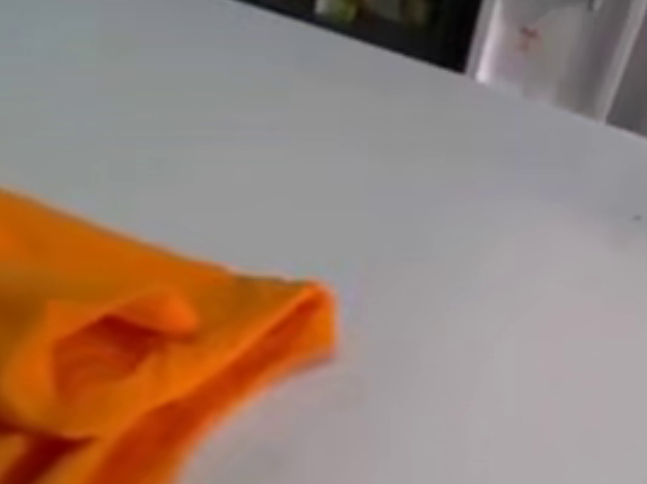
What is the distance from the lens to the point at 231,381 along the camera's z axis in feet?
1.048

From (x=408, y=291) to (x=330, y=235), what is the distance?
56 millimetres

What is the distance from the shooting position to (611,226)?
0.491 m

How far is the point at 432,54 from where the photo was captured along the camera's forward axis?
1767 mm

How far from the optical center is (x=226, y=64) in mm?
600

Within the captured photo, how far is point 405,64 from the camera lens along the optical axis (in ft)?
2.177

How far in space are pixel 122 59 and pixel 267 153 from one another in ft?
0.475

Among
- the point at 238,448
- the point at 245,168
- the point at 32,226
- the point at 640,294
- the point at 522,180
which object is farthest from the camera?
the point at 522,180

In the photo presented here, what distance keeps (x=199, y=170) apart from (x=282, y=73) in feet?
0.533

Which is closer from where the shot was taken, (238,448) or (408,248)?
(238,448)

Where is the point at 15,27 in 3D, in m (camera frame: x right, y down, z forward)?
(-0.201, -0.141, 0.586)

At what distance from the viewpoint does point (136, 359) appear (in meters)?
0.312

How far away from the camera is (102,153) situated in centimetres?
46.5

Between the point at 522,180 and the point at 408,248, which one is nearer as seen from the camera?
the point at 408,248

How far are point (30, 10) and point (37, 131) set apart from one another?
180mm

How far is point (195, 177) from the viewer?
1.504ft

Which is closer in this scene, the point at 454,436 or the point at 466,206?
the point at 454,436

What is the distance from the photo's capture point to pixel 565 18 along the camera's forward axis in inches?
59.40

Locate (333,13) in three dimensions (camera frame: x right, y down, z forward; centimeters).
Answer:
(2.9, -49.1, 179.0)

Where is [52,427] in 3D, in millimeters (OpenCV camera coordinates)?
(-88, 62, 275)

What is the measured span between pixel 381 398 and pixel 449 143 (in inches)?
10.43

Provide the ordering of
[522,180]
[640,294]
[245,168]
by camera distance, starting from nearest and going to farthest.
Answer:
[640,294], [245,168], [522,180]

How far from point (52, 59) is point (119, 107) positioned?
0.075m
